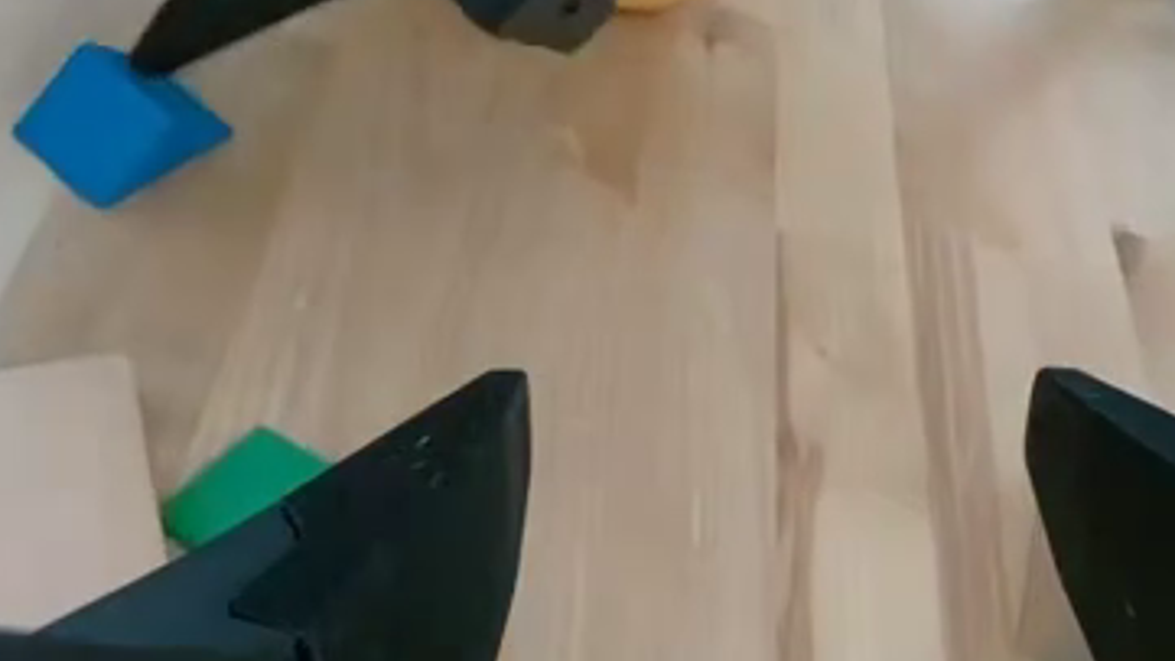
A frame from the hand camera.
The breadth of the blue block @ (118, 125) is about 0.03 metres.
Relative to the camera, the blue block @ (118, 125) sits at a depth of 0.24 metres.
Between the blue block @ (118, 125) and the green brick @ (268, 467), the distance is 0.09 metres.
